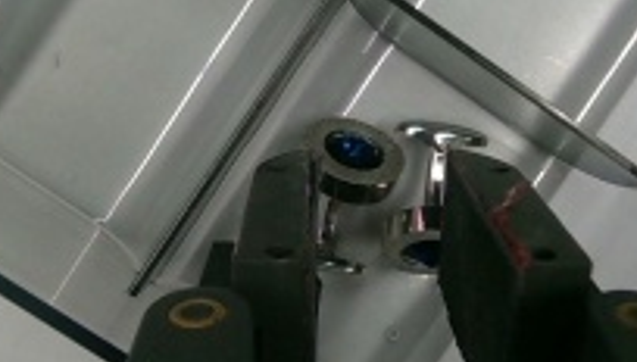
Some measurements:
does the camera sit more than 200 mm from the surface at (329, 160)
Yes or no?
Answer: No
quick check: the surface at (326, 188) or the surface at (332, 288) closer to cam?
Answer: That would be the surface at (326, 188).
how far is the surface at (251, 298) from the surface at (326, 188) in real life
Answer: Roughly 27 mm.
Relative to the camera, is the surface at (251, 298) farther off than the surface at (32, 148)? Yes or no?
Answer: No
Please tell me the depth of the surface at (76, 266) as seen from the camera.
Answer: It's roughly 102 mm from the lens.
